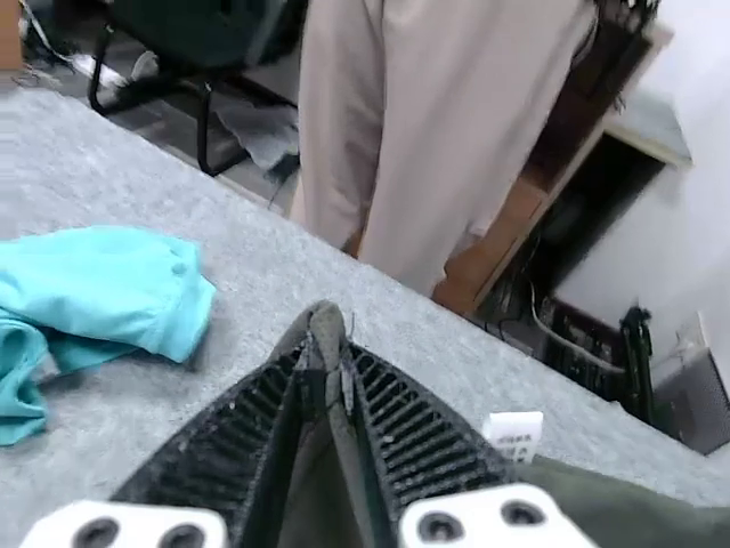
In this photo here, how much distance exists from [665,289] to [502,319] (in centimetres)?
40.1

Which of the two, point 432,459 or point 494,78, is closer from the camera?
point 432,459

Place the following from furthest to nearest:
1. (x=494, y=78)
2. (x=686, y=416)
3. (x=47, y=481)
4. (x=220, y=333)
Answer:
(x=686, y=416), (x=494, y=78), (x=220, y=333), (x=47, y=481)

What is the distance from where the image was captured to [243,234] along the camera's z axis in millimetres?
485

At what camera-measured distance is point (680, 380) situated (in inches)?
43.96

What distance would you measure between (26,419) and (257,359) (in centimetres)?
14.5

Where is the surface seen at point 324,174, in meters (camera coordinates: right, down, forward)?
(-0.036, -0.126, 0.694)

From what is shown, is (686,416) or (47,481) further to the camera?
(686,416)

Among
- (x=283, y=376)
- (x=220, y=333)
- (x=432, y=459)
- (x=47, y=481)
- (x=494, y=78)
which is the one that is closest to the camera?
(x=432, y=459)

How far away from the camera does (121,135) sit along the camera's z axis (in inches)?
21.94

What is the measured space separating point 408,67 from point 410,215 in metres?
0.176

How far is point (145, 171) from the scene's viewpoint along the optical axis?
1.701 feet

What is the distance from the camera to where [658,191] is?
1.218m

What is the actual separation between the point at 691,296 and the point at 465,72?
1.032m

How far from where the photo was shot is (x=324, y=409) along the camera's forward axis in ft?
0.401

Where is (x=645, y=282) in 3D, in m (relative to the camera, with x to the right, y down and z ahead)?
(0.745, 0.037, 1.322)

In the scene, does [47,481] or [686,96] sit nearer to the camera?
[47,481]

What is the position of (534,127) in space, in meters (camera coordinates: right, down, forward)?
(0.198, -0.152, 0.563)

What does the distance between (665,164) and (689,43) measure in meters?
0.264

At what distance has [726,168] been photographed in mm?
1121

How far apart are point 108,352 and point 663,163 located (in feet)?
3.874

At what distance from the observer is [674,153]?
99.6 cm

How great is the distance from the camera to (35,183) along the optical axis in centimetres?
45.9
